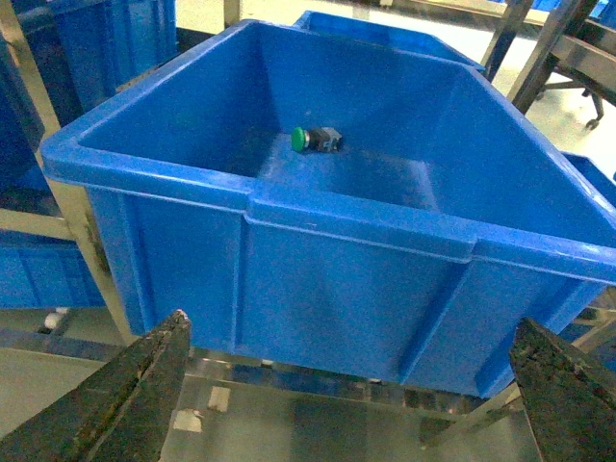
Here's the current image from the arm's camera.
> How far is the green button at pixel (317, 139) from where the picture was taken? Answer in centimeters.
61.4
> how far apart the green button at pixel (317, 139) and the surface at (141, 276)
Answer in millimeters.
422
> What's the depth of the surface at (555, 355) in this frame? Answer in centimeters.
8.3
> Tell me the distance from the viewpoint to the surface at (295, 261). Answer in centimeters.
22.2
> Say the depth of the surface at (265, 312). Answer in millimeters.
262
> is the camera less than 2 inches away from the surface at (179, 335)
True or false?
false
